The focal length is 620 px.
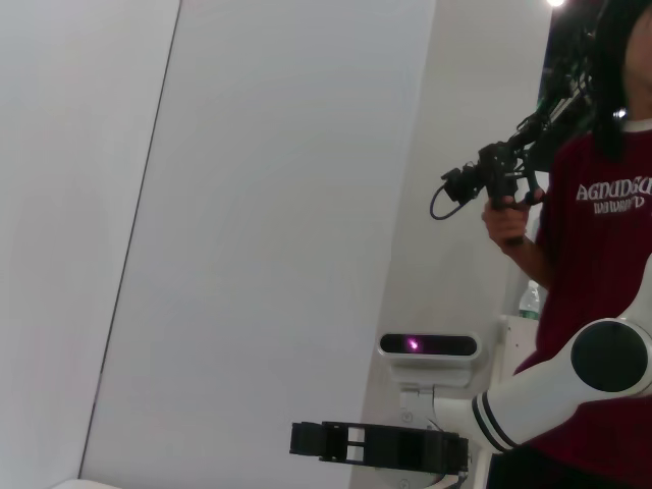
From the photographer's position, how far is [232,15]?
3.095 ft

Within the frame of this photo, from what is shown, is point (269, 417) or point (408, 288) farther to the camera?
point (408, 288)

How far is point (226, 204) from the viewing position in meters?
0.911

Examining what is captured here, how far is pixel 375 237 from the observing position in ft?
3.047

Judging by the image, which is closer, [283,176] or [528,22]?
[283,176]

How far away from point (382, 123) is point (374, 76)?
0.074 metres

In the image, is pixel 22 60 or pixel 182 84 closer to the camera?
pixel 22 60

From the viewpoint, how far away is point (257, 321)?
901 millimetres

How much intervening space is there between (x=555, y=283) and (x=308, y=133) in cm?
54.4

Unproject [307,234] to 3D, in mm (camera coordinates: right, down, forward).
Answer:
(-18, -19, 918)

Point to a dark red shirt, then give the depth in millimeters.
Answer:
(601, 265), 1052 millimeters

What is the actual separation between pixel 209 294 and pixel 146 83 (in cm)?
30.9

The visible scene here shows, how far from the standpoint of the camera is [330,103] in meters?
0.943

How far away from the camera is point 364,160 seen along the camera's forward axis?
36.96 inches

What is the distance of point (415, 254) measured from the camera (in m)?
1.820

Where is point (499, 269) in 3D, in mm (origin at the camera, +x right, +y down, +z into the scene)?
(532, 65, 1837)

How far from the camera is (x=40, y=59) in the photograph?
631 millimetres

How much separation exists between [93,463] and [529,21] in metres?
1.825
